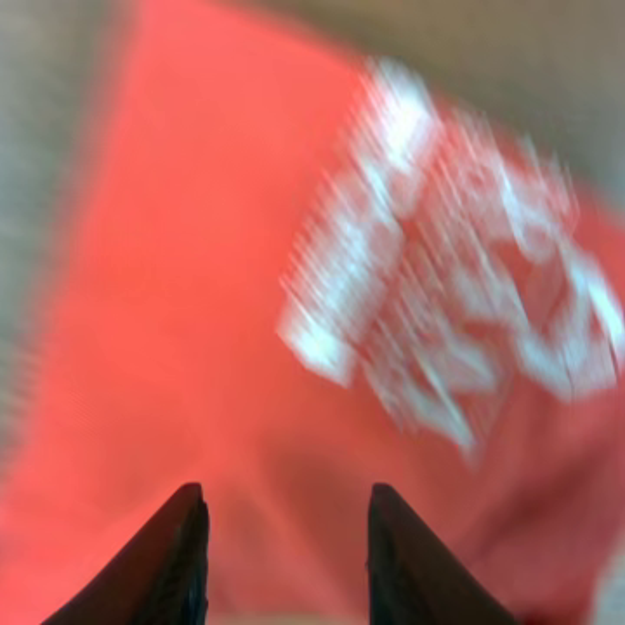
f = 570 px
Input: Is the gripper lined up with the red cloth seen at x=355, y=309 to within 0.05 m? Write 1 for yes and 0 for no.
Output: 1
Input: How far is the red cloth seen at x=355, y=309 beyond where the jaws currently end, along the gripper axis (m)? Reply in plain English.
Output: Roughly 0.110 m ahead of the tips.
